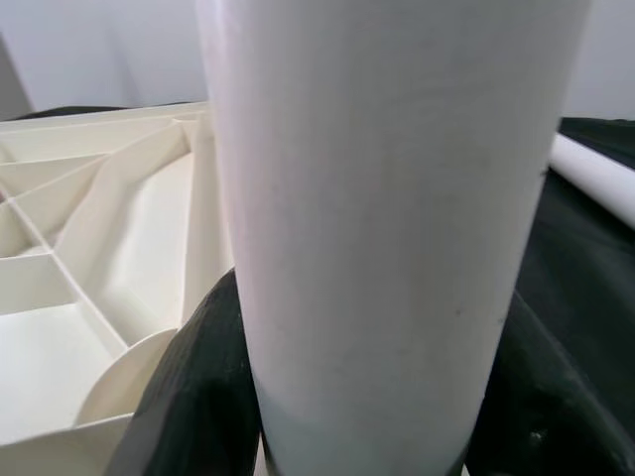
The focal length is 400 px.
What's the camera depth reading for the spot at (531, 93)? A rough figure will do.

5 cm

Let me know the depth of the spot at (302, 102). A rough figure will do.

5 cm

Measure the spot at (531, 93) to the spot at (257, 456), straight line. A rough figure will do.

7 cm

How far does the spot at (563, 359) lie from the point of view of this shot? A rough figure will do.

6 cm

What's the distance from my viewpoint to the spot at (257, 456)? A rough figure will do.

6 cm

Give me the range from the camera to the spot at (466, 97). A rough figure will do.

5 cm

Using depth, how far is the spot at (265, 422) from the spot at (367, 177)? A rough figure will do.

4 cm

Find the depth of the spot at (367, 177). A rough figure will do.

5 cm

